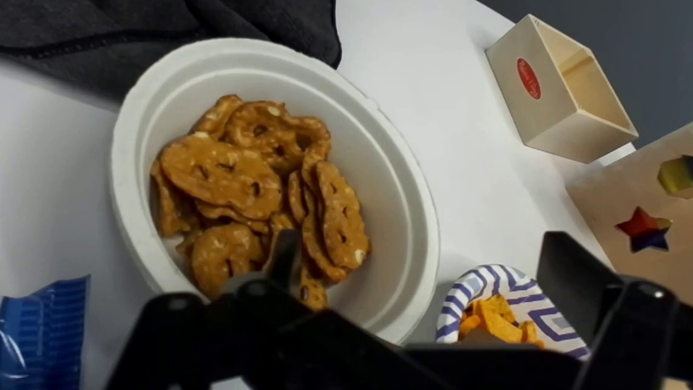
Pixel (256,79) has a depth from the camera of 0.222m.
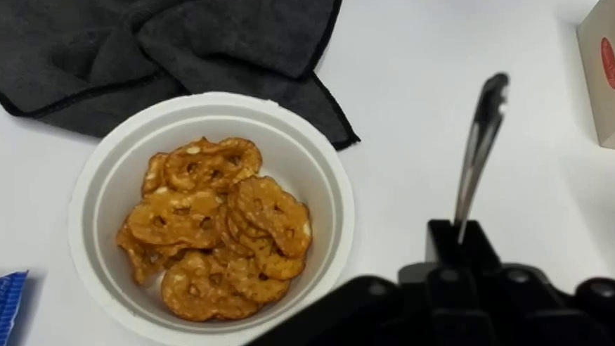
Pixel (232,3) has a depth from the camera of 0.401m.
